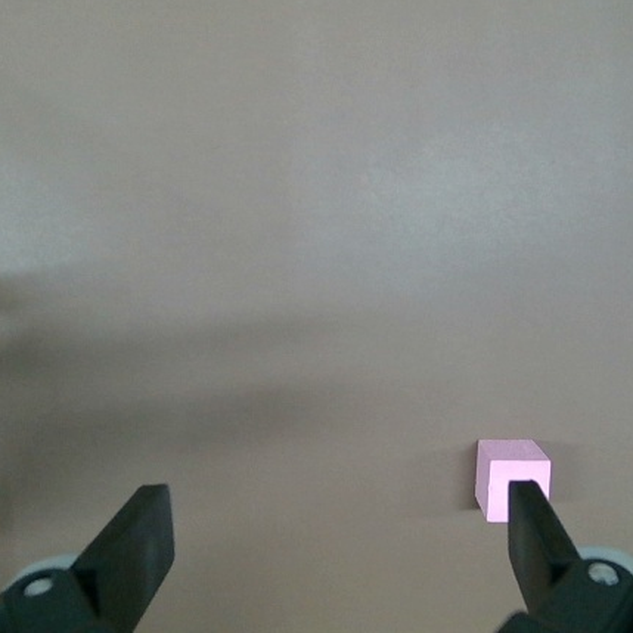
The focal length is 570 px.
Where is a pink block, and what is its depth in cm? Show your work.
Position in the image: (505, 459)
Opposite edges: (477, 481), (549, 481)
Apparent size = 549 − 477 = 72 px
True size ≈ 7.1 cm
Distance = focal length × true size / apparent size = 570 × 7.1 / 72 = 56.2 cm
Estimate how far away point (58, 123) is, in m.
0.571
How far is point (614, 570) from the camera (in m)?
0.104
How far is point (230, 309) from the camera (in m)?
0.588
